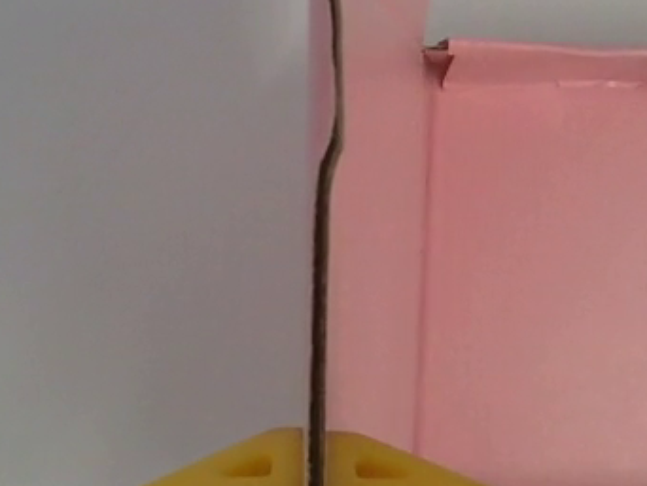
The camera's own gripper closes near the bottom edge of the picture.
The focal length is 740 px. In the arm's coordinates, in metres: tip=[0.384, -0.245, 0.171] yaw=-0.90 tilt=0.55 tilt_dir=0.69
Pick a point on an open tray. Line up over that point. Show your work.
Open tray: at (576, 309)
Spot straight below the gripper: (333, 338)
Offset right in the image: about 0.076 m
Offset up in the image: about 0.011 m
Image right, in the arm's axes = (cos(yaw), sin(yaw)) = (cos(-0.90), sin(-0.90)) = (0.622, -0.783)
Image up, in the arm's axes = (-sin(yaw), cos(yaw)) = (0.783, 0.622)
Move = offset right * image right + offset up * image up = 0.076 * (0.622, -0.783) + 0.011 * (0.783, 0.622) = (0.056, -0.053) m
New position = tip + move = (0.384, -0.245) + (0.056, -0.053) = (0.440, -0.298) m
Length of the move = sqrt(0.056^2 + (-0.053)^2) = 0.077 m
Already lined up (within 0.02 m)? 0.077 >= 0.02, so no
